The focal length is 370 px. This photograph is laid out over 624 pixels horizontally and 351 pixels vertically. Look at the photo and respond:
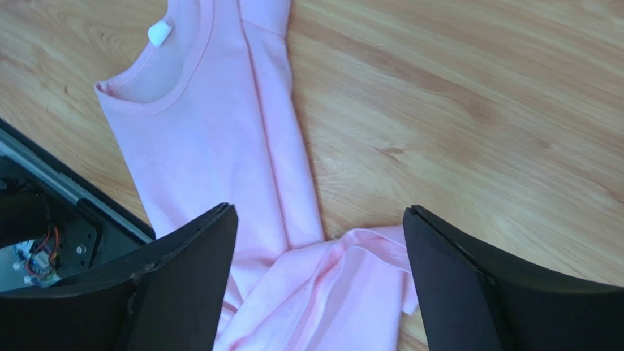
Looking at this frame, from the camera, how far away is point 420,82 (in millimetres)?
283

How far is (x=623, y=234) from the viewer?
0.811ft

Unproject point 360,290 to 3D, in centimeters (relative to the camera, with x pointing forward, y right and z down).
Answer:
(31.3, 4.2, 9.8)

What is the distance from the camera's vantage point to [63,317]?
0.053 meters

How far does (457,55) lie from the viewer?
0.885 ft

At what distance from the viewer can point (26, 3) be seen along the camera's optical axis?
1.445 feet

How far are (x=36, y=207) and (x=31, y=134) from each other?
0.099 metres

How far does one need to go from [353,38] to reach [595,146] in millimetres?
194

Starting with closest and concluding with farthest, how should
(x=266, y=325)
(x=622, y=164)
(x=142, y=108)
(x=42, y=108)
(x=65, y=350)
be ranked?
(x=65, y=350) → (x=622, y=164) → (x=266, y=325) → (x=142, y=108) → (x=42, y=108)

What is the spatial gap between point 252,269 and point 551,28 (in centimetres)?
30.7

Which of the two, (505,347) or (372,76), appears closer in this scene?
(505,347)

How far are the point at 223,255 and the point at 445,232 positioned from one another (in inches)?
3.03

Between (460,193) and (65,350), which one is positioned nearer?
(65,350)

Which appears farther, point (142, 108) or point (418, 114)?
point (142, 108)

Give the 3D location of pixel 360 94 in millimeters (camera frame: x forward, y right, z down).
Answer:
(302, 41, -68)

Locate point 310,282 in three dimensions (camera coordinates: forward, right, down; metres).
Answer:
(0.320, -0.001, 0.094)

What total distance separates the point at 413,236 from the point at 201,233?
2.94 inches

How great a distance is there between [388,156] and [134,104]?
0.273 metres

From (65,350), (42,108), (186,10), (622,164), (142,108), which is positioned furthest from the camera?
(42,108)

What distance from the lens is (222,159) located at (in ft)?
1.176

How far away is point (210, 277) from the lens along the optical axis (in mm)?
119

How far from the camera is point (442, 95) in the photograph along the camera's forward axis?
0.913 feet

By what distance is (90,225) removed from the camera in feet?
1.447
